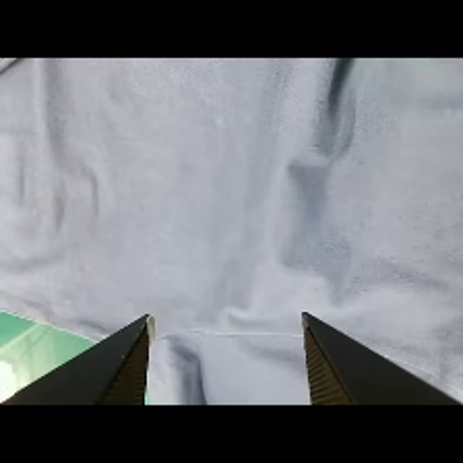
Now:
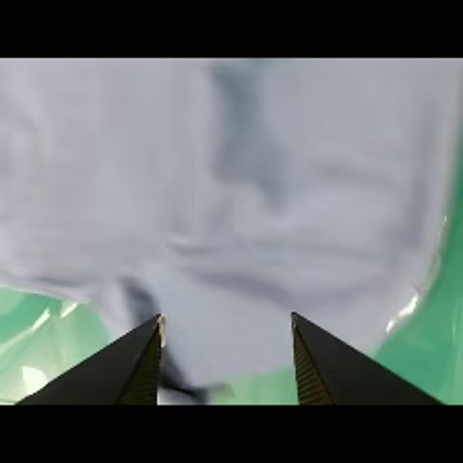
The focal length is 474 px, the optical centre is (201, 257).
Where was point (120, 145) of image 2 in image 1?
[191, 210]
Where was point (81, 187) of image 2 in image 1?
[144, 240]
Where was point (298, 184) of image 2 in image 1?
[363, 275]
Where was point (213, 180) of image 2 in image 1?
[279, 257]
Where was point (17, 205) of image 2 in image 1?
[74, 246]
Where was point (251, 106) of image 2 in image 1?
[328, 198]
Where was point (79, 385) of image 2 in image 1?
on the gripper
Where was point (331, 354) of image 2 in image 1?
on the gripper
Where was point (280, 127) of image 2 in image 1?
[353, 221]
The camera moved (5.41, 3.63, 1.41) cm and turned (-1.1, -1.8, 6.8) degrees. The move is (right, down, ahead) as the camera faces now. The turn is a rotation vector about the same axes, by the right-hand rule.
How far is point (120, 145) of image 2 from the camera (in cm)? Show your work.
In image 1: (191, 210)
Lens distortion: small
Without the rotation = (191, 210) rotated by (1.1, 1.8, -6.8) degrees = (200, 201)
Shift in x = 200 − 120 = 80 px
Pixels from centre = 200 − 201 = -1 px
Depth = (focal length × move right − pixels from centre × move ahead) / shift = (474 × 5.41 − (-1) × 1.41) / 80 = (2564.34 − (-1.41)) / 80 = 2565.75 / 80 = 32.1 cm
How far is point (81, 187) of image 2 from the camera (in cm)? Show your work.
In image 1: (144, 240)
Lens distortion: small
Without the rotation = (144, 240) rotated by (1.1, 1.8, -6.8) degrees = (157, 237)
Shift in x = 157 − 81 = 76 px
Pixels from centre = 157 − 201 = -44 px
Depth = (focal length × move right − pixels from centre × move ahead) / shift = (474 × 5.41 − (-44) × 1.41) / 76 = (2564.34 − (-62.04)) / 76 = 2626.38 / 76 = 34.6 cm
